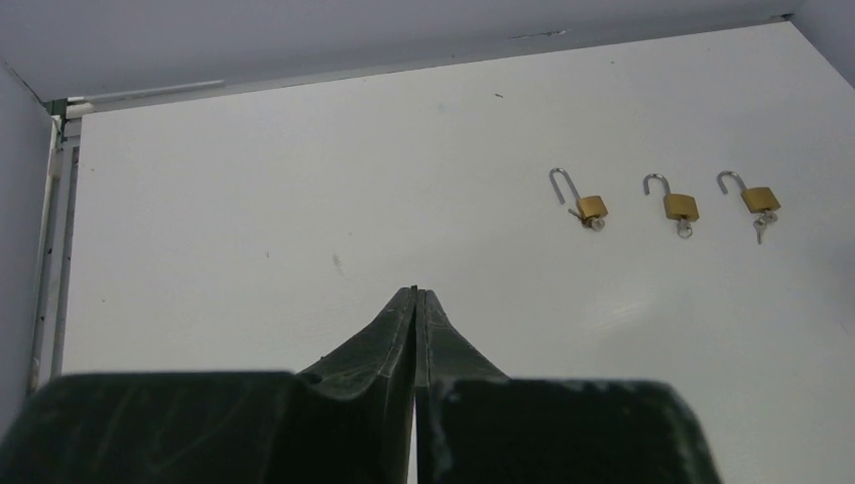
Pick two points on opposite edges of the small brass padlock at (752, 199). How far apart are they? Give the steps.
Physical size ~ 8.2 cm
Edges: (732, 171), (770, 224)
Size in pixels = sqrt((770 - 732)**2 + (224 - 171)**2) = 65 px
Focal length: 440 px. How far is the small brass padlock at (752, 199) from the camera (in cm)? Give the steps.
Depth = focal length * physical size / size in pixels = 440 * 8.2 / 65 = 55.5 cm
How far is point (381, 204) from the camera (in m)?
0.51
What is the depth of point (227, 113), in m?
0.55
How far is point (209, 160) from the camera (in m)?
0.51
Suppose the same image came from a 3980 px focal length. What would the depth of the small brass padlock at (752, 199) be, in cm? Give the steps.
Depth = focal length * physical size / size in pixels = 3980 * 8.2 / 65 = 502.1 cm
